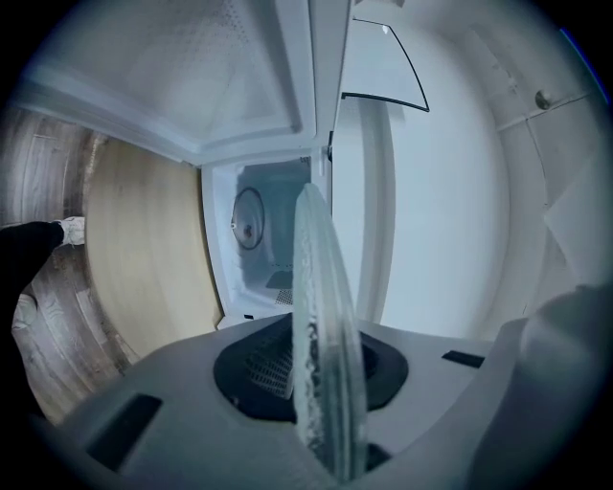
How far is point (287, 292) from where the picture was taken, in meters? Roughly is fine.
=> I'd say 0.34 meters.
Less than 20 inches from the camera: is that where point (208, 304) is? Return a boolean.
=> True
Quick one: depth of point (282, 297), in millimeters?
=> 317 millimeters from the camera.
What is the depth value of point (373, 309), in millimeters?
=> I'd estimate 1103 millimeters.
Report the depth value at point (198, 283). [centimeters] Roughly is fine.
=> Roughly 24 centimeters from the viewpoint.
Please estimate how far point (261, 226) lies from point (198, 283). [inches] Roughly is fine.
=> 11 inches
